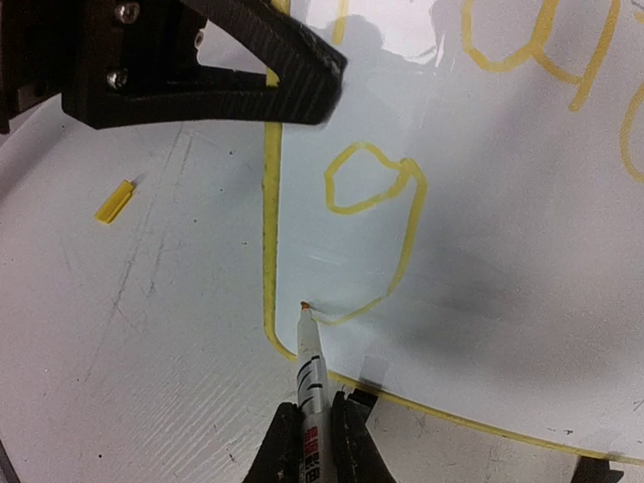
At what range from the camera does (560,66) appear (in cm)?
6.5

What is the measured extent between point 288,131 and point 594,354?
14.7cm

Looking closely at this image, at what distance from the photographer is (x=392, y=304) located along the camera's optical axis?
0.435 feet

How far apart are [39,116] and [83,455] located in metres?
0.43

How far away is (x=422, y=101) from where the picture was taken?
0.285 ft

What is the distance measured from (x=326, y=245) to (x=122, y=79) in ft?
0.30

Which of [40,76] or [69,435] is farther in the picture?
[69,435]

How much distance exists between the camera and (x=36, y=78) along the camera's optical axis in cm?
7.4

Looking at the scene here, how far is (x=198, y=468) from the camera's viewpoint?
17.1 centimetres

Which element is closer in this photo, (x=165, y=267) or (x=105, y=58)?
(x=105, y=58)

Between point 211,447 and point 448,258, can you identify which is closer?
point 448,258

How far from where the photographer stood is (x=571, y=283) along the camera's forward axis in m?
0.10

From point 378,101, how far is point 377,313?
0.275 feet

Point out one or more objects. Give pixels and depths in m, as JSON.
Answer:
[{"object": "whiteboard", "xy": [483, 252], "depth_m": 0.105}, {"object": "marker", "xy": [312, 377], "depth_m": 0.101}]

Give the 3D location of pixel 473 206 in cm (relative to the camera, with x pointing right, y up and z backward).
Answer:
(4.8, 1.1, -9.8)

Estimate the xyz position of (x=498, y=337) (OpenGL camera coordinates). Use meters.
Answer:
(0.072, -0.037, -0.120)

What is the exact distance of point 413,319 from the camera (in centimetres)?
13.2

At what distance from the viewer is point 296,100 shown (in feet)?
0.30
